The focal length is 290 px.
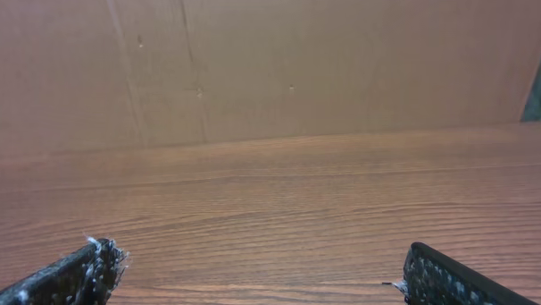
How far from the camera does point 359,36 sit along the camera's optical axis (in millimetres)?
547

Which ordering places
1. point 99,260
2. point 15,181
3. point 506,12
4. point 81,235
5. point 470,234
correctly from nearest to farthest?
point 99,260 < point 470,234 < point 81,235 < point 506,12 < point 15,181

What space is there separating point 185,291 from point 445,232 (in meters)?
0.303

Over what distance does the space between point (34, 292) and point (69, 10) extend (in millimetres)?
657

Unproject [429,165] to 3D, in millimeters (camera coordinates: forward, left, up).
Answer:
(481, -263, -22)

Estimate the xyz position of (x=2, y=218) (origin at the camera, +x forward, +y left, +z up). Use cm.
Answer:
(44.8, 42.6, -10.5)

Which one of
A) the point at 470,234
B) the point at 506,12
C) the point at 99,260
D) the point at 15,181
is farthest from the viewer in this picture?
the point at 15,181

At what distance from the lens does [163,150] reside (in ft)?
2.081

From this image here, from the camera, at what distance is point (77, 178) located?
551 mm

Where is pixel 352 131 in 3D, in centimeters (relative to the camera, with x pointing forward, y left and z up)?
(63.2, -17.7, 4.5)

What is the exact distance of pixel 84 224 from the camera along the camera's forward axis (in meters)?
0.416

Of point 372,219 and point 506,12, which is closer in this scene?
point 372,219

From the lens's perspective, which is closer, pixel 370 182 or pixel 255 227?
pixel 255 227

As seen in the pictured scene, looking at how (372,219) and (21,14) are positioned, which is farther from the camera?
(21,14)

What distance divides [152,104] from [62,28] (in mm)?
218

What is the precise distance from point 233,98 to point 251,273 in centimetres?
38.4

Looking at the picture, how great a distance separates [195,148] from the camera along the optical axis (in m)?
0.630

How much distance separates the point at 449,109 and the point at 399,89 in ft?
0.387

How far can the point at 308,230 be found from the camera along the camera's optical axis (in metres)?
0.369

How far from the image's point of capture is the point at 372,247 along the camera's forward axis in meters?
0.334

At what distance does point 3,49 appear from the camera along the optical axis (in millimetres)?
574

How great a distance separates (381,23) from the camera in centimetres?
53.6

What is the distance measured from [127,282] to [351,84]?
0.506 meters
